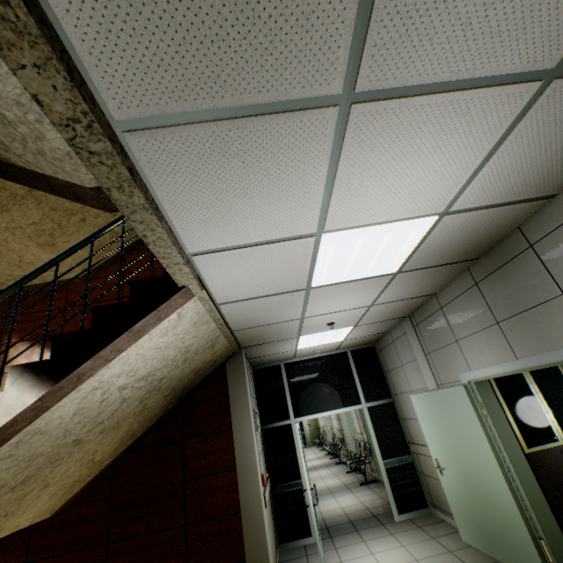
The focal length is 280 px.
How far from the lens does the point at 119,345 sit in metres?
2.16

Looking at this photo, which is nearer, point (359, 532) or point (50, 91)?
point (50, 91)

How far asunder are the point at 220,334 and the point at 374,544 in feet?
14.6

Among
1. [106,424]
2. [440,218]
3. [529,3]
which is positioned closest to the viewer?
[529,3]

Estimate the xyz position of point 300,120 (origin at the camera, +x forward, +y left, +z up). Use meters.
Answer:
(1.28, -0.09, 0.73)

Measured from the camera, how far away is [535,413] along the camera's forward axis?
3.72m

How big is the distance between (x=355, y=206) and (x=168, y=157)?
120 centimetres

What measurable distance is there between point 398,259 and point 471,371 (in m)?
2.07

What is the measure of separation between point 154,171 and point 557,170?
2648 mm

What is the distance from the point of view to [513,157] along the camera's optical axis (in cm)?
177

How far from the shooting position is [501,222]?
8.25 ft

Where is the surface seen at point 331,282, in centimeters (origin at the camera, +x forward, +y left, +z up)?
(301, -53, -1)

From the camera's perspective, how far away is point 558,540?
2975mm

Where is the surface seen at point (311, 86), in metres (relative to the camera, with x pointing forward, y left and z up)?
(1.16, -0.12, 0.80)

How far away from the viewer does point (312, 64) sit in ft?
3.56

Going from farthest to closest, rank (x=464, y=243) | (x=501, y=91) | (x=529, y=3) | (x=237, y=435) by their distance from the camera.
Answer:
(x=237, y=435), (x=464, y=243), (x=501, y=91), (x=529, y=3)

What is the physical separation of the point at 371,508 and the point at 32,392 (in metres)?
6.98

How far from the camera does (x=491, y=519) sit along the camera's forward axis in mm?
3547

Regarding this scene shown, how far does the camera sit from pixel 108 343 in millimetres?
2074

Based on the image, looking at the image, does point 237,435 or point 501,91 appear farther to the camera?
point 237,435

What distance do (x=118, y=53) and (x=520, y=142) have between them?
2092 millimetres

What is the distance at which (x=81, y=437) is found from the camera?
9.03ft

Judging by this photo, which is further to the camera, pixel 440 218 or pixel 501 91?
pixel 440 218
